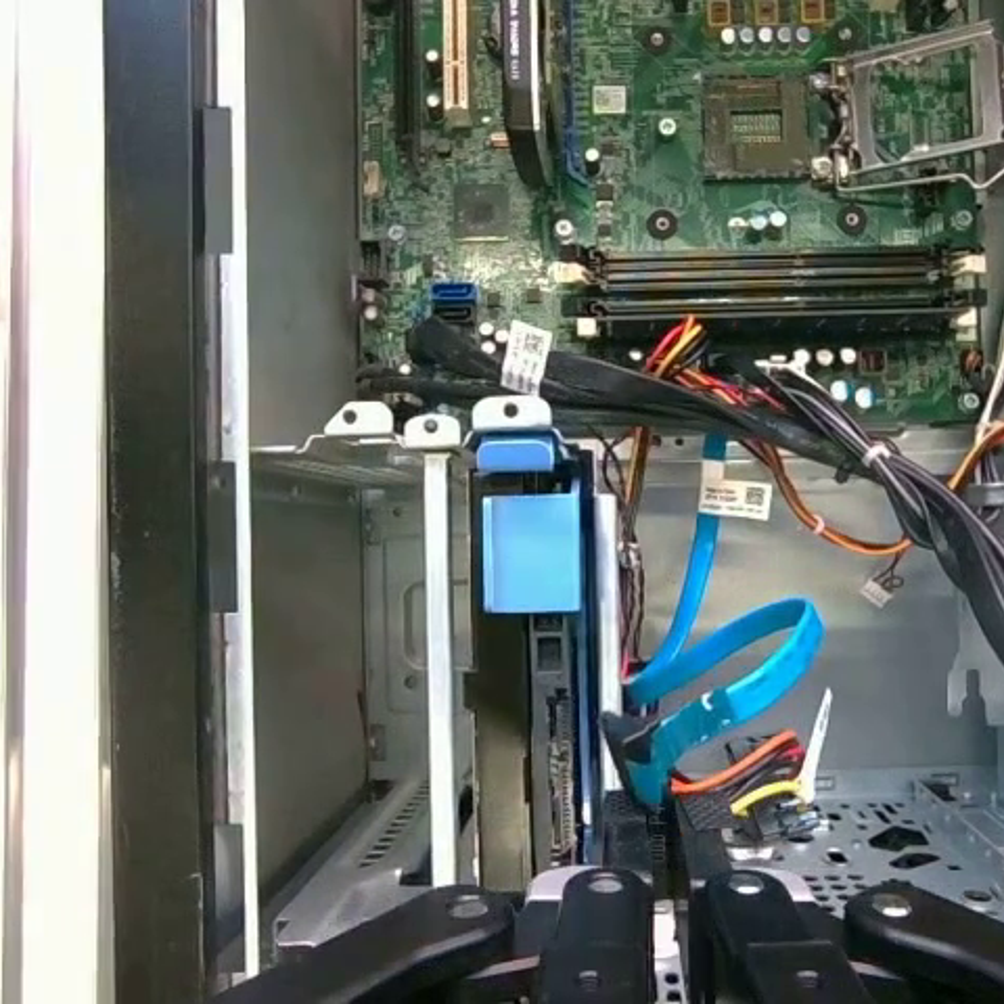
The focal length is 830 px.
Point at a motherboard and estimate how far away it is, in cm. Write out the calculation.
Pixel: (601, 172)
Edges: (360, 212), (977, 212)
Size in pixels = 977 - 360 = 617 px
Physical size ~ 24.4 cm
Distance from the camera = focal length * physical size / size in pixels = 830 * 24.4 / 617 = 32.8 cm
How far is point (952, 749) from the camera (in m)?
0.337
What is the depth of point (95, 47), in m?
0.351
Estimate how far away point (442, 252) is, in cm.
32.8
